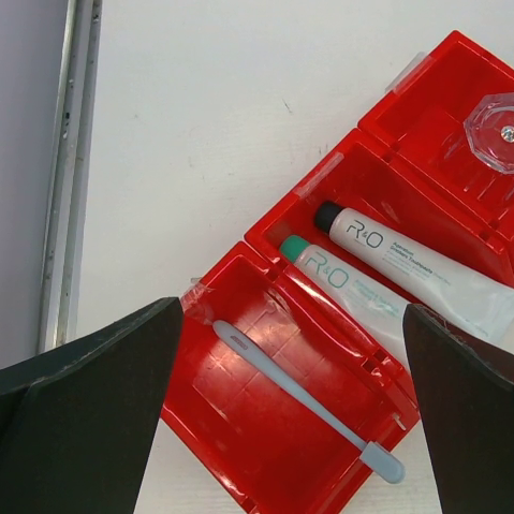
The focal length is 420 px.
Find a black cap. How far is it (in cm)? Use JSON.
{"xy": [329, 209], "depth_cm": 34.3}
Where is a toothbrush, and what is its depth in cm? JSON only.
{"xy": [377, 458], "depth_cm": 27.1}
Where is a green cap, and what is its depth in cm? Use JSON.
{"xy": [293, 246], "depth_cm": 33.9}
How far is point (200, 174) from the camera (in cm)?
39.5
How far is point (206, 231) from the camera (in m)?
0.381
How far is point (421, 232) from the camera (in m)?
0.337
